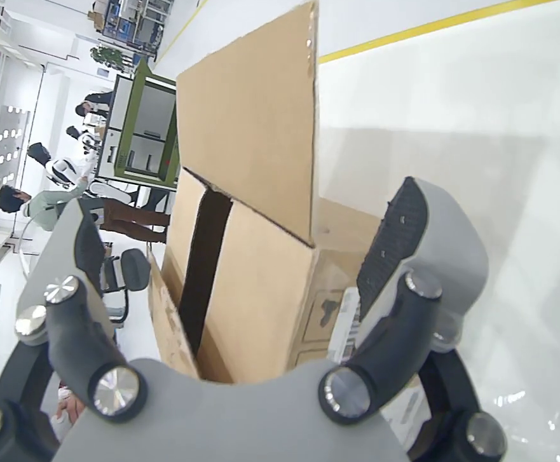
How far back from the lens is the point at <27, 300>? about 8 cm
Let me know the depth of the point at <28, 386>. about 7 cm
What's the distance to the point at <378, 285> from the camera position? about 9 cm
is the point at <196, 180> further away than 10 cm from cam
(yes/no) yes
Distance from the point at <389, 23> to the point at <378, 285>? about 127 cm
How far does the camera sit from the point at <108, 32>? about 461 cm
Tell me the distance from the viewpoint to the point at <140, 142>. about 182 cm
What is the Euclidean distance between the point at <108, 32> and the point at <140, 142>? about 464 cm
